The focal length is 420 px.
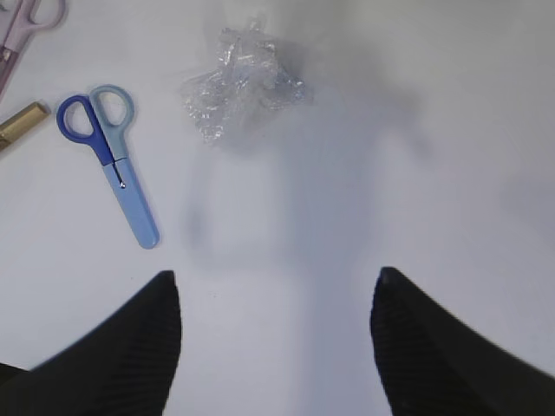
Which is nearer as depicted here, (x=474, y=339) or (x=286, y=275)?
(x=474, y=339)

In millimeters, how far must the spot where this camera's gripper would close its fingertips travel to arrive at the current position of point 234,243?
208

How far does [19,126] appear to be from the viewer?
0.305m

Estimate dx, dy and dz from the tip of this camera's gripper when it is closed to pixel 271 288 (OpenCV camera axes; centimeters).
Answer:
(-0.5, 4.9, 20.7)

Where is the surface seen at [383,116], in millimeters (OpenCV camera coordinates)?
(80, -58, 327)

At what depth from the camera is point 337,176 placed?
328 mm

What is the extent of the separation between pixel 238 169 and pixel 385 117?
4.73 inches

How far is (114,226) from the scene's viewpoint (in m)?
0.321

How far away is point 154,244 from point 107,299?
0.054 meters

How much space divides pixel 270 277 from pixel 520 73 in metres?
0.248

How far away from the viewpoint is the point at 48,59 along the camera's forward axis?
315mm

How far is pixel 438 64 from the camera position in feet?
1.074

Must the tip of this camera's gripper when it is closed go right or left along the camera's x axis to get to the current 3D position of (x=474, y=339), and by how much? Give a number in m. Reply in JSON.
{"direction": "right", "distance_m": 0.039}

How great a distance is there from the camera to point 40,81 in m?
0.315

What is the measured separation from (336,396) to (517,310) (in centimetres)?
15.7

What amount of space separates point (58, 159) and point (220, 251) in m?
0.138

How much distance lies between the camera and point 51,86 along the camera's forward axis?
1.036ft

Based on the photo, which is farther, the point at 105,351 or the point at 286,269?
the point at 286,269

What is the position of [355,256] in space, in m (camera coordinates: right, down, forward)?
(0.059, 0.050, 0.331)

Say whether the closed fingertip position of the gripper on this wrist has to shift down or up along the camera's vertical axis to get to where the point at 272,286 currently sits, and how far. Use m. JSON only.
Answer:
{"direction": "down", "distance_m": 0.048}

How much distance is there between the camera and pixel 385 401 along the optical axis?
335 mm

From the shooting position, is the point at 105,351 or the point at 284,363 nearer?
the point at 105,351

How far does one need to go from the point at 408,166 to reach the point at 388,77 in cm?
7.0

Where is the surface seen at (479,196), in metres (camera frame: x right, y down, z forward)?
(0.156, 0.004, 0.333)

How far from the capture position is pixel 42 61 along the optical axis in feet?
1.033
